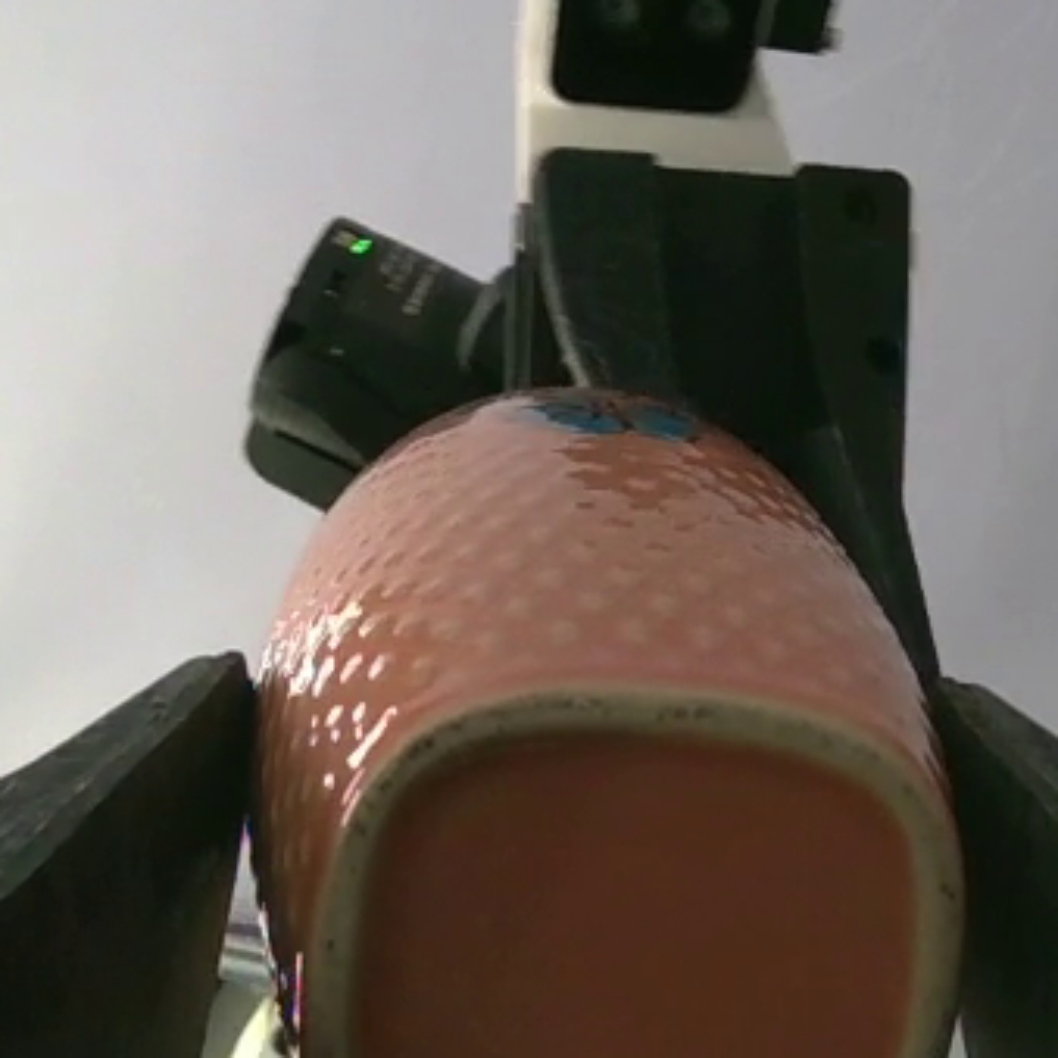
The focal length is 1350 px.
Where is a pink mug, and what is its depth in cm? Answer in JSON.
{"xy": [603, 822], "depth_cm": 11.1}
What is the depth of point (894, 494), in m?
0.213
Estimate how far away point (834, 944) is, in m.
0.113
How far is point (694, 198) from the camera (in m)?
0.259
